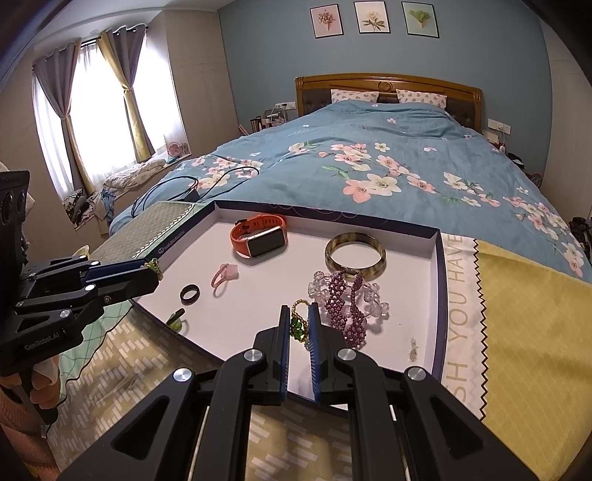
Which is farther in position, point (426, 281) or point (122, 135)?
point (122, 135)

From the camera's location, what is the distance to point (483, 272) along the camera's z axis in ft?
0.594

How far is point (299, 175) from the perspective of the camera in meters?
0.532

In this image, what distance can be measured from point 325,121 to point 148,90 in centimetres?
204.1

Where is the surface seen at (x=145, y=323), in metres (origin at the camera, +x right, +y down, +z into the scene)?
(-0.158, 0.070, 0.191)

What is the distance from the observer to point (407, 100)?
1.371 m

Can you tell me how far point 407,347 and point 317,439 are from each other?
0.302 ft

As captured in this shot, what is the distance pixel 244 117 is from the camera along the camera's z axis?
2443 millimetres

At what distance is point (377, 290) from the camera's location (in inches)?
7.20

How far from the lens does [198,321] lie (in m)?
0.189

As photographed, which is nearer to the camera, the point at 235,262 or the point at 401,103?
the point at 235,262

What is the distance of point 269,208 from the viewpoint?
11.04 inches

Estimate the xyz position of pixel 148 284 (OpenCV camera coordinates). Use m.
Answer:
(-0.099, 0.019, 0.128)

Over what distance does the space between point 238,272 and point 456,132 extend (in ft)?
5.592

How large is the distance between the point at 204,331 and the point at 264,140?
1167 mm

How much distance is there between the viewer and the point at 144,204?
76.9 cm

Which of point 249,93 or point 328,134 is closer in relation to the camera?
point 328,134

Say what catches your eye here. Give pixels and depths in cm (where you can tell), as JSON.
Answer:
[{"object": "shallow tray", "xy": [440, 259], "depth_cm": 17.7}, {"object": "brown bangle", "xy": [355, 255]}, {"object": "orange watch", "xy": [259, 237], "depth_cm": 23.4}, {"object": "bed", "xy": [370, 159], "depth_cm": 62.5}, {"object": "pink hair tie", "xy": [224, 276]}, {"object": "black ring", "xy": [189, 294]}]
